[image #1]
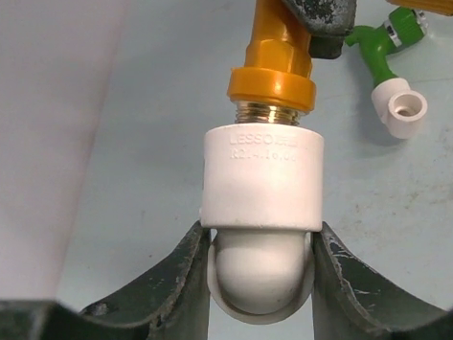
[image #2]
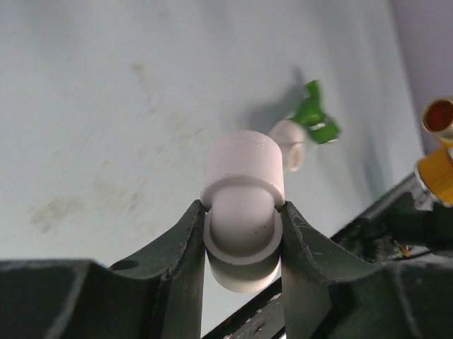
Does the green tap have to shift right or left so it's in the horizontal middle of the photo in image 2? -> Left.
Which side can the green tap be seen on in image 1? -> Right.
